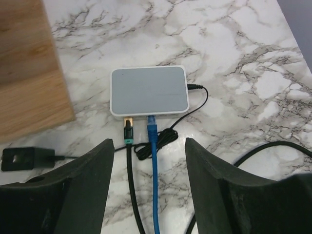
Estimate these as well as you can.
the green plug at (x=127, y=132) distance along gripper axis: 6.5 cm.
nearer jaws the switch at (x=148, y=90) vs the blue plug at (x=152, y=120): The blue plug.
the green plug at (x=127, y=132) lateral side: Left.
